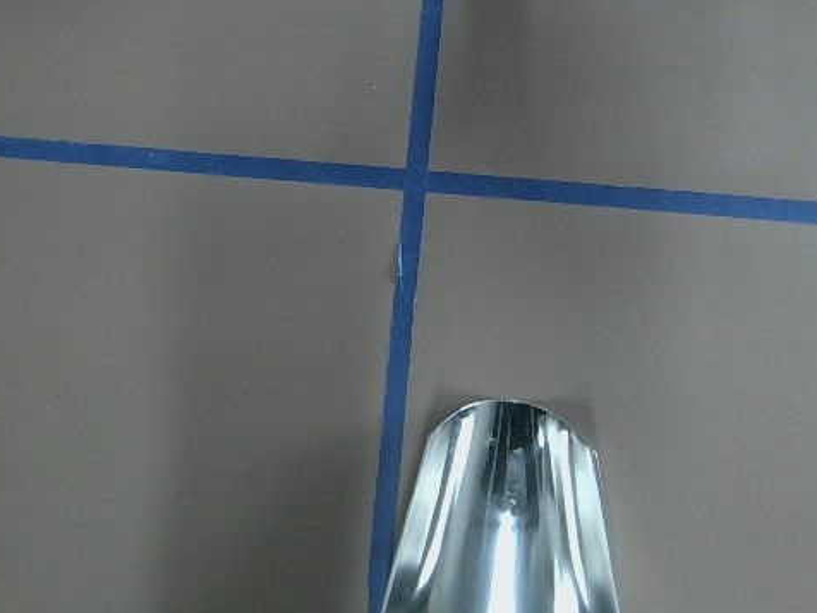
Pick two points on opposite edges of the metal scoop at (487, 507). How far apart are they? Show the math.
Physical size ≈ 8.0 cm
Edges: (409, 507), (601, 507)
Size in pixels = 601 − 409 = 192 px
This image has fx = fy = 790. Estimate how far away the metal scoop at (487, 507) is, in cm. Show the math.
Distance from the camera = focal length × physical size / size in pixels = 790 × 8.0 / 192 = 32.9 cm
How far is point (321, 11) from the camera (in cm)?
36.7
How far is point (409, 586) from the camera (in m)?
0.325
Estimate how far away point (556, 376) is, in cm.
34.8
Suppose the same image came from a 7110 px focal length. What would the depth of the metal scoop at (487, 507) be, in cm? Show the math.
Distance from the camera = focal length × physical size / size in pixels = 7110 × 8.0 / 192 = 296.2 cm
